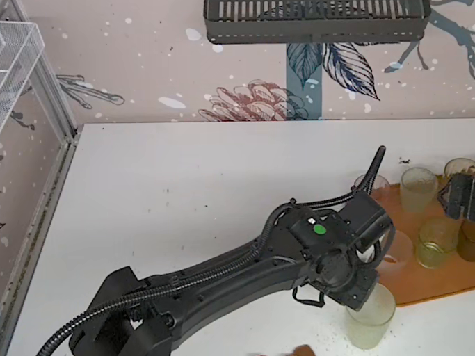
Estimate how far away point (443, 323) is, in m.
0.922
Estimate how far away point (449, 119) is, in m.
1.264
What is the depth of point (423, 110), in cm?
126.1
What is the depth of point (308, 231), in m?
0.591
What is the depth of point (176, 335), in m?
0.459
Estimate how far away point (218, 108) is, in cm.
123.9
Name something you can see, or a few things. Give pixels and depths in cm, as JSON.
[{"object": "bright green clear glass", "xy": [437, 242], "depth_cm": 99.9}, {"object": "pale green textured glass", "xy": [418, 185], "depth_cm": 105.8}]
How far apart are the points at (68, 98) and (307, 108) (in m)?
0.573
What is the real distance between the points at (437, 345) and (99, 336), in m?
0.622
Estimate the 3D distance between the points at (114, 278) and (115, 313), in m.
0.034
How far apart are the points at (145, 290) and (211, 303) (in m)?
0.064
